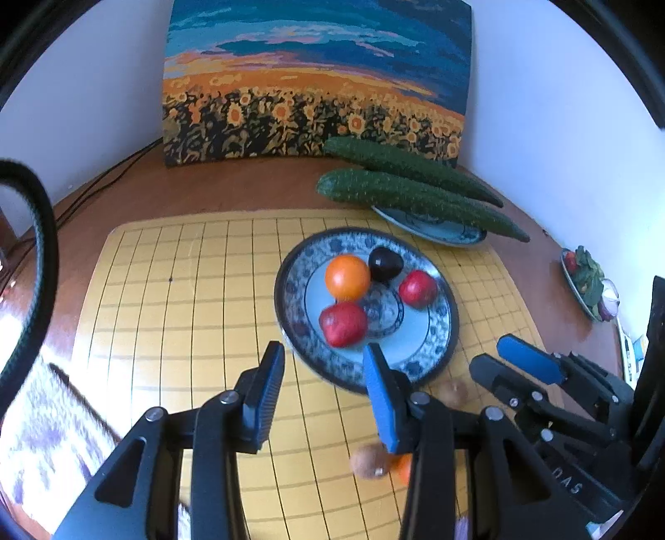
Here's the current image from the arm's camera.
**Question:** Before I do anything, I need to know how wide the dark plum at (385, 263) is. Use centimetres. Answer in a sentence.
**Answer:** Measured across, the dark plum at (385, 263) comes to 2.9 cm.

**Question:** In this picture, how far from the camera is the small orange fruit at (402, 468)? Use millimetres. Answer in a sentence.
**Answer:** The small orange fruit at (402, 468) is at a depth of 124 mm.

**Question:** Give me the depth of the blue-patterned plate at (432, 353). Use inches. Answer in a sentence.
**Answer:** The distance from the camera to the blue-patterned plate at (432, 353) is 6.9 in.

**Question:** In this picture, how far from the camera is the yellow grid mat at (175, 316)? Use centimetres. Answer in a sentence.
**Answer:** The depth of the yellow grid mat at (175, 316) is 16.8 cm.

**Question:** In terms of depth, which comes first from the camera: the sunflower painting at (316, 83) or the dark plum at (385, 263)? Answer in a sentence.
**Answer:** In the comparison between the sunflower painting at (316, 83) and the dark plum at (385, 263), the closer to the camera is the dark plum.

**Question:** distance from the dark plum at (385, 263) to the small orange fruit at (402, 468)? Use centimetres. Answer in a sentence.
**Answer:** The 3D distance between the dark plum at (385, 263) and the small orange fruit at (402, 468) comes to 15.3 cm.

